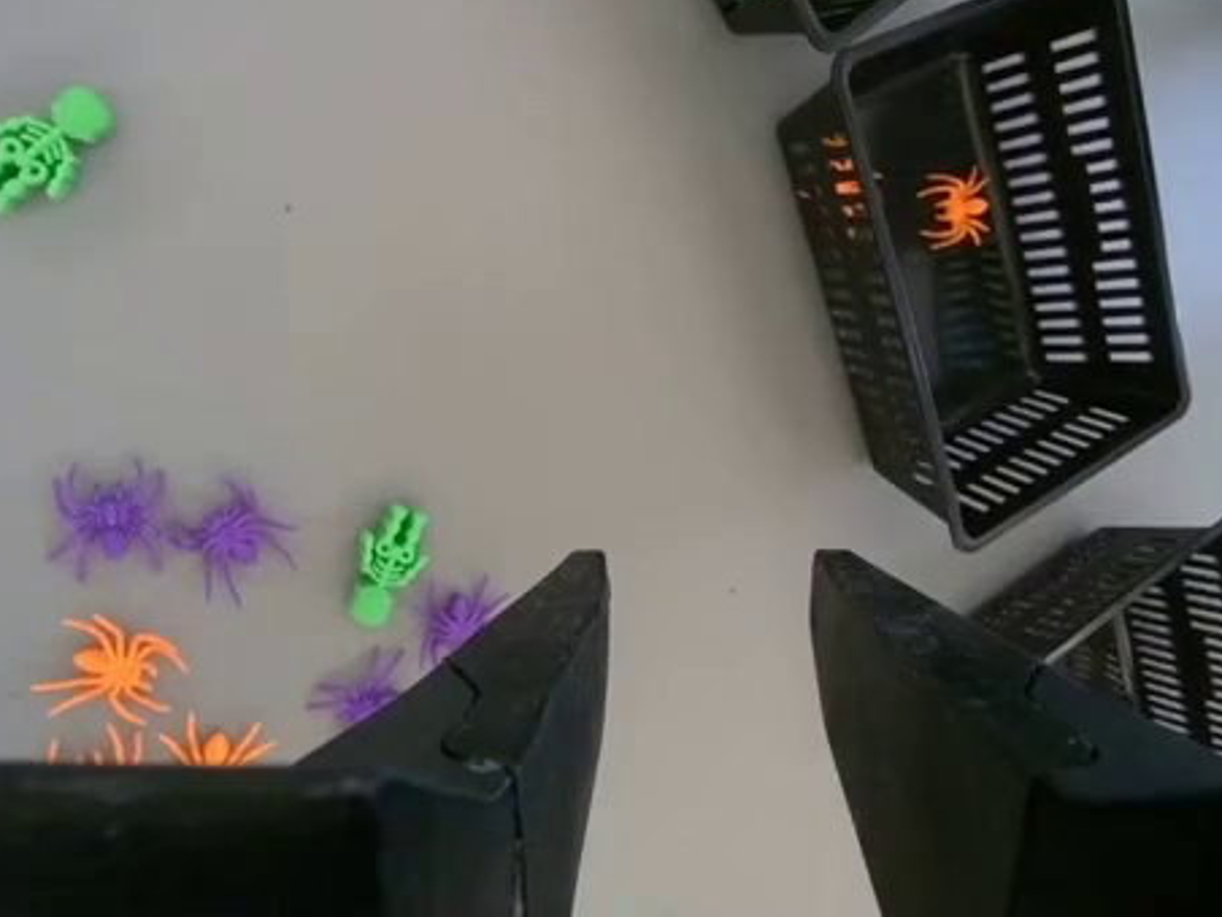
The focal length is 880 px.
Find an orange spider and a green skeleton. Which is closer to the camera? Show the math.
Orange spider: at (114, 664), depth ≈ 23.1 cm
Green skeleton: at (31, 160), depth ≈ 20.1 cm
Comparison: 20.1 < 23.1
Answer: green skeleton
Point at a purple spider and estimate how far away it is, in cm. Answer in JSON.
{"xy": [109, 515], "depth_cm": 22.5}
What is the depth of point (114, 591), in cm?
22.8
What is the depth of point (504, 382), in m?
0.262
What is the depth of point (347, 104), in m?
0.232
